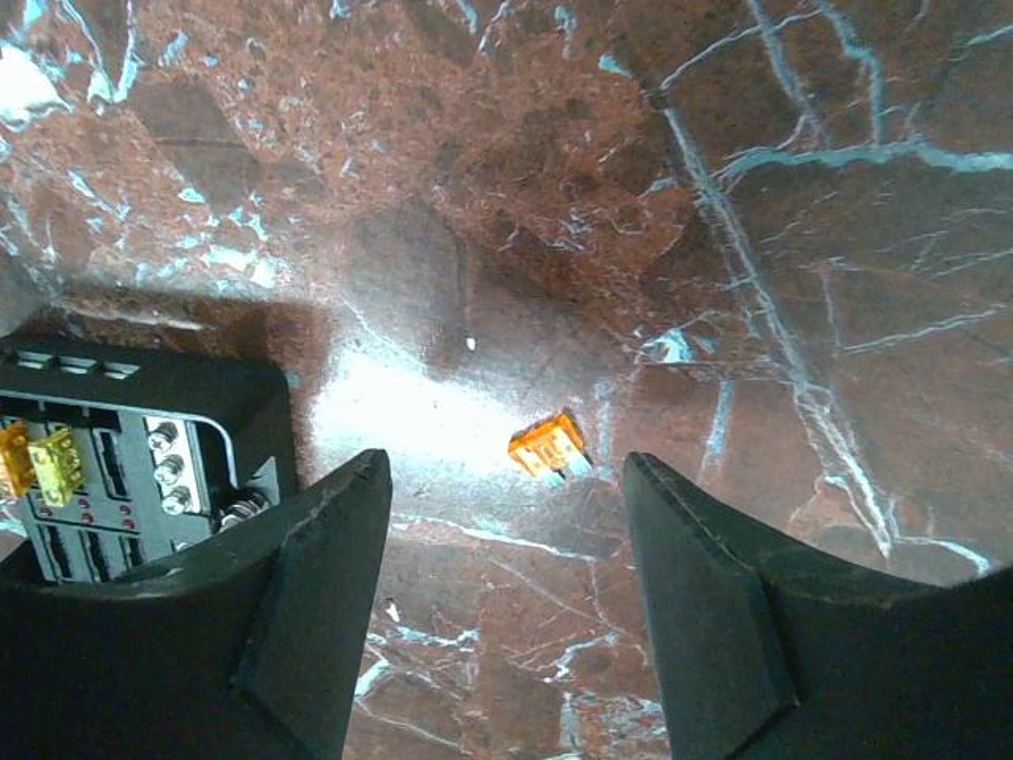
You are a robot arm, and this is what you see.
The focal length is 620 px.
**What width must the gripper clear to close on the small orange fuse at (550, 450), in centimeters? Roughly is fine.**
Approx. 2 centimeters

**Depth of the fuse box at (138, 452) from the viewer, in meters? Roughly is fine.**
Approx. 0.16 meters

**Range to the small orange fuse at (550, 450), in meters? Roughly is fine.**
Approx. 0.17 meters

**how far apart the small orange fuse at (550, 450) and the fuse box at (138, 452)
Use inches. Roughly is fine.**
Approx. 4 inches

